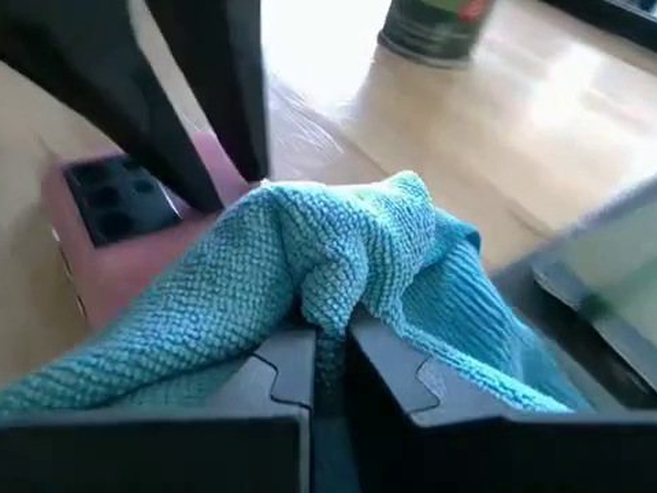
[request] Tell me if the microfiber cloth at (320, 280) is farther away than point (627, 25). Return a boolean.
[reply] False
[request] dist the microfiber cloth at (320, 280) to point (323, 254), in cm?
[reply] I'd say 0.6 cm.
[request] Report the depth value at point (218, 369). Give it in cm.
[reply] Depth: 9.3 cm.
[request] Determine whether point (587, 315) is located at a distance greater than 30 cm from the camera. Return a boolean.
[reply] False
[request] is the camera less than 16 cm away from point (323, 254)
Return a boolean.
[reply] True
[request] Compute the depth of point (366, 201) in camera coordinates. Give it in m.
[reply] That's 0.111 m.
